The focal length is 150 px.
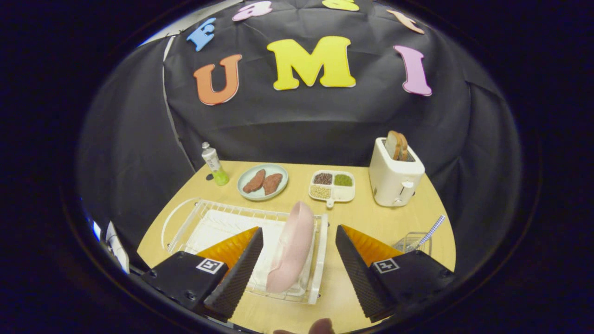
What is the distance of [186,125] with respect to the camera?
704 mm

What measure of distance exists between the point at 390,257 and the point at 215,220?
501 mm

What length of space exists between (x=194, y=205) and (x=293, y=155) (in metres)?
0.549

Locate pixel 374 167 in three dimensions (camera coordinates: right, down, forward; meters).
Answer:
(0.264, -0.013, 0.494)

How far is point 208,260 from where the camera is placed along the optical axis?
6.5cm

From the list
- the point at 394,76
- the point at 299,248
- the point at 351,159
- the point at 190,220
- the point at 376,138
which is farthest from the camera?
the point at 351,159

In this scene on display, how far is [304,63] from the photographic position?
45.9cm

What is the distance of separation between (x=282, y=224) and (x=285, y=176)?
0.244 meters

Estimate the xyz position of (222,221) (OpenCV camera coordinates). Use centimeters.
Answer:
(-25.7, 18.9, 41.3)

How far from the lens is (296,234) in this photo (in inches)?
7.49

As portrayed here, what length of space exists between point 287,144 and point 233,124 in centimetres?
31.3

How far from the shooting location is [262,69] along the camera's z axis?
48.8 cm

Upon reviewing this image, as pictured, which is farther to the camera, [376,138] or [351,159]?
[351,159]

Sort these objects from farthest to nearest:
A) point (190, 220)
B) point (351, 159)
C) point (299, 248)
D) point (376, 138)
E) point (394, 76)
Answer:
point (351, 159), point (376, 138), point (394, 76), point (190, 220), point (299, 248)

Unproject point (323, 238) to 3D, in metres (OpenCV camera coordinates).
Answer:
(0.045, 0.158, 0.274)

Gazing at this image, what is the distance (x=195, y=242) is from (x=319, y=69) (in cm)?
85.7

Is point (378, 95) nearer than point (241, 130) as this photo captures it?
Yes

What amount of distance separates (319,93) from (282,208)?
1.744 ft

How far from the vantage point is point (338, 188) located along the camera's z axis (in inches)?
20.36

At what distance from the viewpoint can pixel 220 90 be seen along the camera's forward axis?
22.08 inches

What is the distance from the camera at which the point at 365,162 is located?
0.718 meters

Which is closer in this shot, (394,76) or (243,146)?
(394,76)

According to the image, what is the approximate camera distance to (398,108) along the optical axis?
1.672ft
